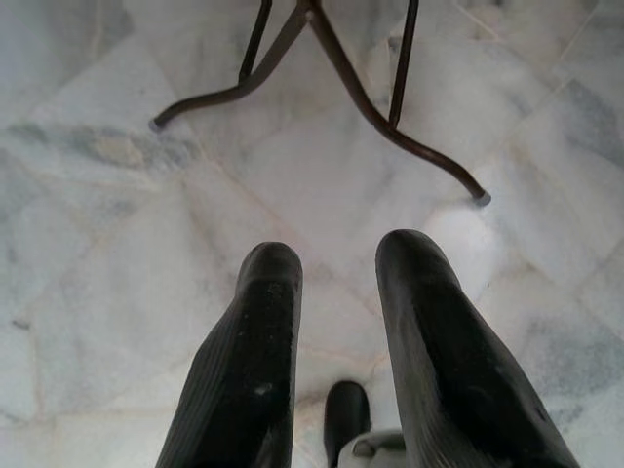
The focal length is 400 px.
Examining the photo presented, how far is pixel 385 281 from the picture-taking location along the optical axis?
3.67 inches

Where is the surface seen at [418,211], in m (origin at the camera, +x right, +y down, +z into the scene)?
(0.182, -0.044, 0.705)

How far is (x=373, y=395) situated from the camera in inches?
24.32

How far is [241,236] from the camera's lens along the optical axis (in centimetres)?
69.0

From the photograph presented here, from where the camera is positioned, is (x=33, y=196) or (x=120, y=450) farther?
(x=33, y=196)

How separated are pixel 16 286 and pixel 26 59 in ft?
1.66

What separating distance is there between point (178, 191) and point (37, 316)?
311mm

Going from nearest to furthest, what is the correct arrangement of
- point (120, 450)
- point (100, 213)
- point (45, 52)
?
point (120, 450)
point (100, 213)
point (45, 52)

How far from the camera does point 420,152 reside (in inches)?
24.00

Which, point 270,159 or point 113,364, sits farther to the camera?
point 270,159

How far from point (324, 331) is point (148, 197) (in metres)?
0.39

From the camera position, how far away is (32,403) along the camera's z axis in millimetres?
621

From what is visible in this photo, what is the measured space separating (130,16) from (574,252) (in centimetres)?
101.6

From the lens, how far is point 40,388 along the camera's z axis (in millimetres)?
627

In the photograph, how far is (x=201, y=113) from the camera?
764 millimetres

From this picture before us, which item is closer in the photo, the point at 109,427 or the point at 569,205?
the point at 109,427

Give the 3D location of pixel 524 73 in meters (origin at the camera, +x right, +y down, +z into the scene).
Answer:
(0.428, -0.335, 0.810)

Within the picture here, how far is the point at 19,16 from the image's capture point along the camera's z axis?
2.859 ft

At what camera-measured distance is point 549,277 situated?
67.2 cm

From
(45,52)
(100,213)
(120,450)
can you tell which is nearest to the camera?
(120,450)

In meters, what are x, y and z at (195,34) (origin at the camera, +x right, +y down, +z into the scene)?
(-0.258, -0.430, 0.838)

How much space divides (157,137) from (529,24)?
0.81 m

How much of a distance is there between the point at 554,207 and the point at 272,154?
0.52 meters
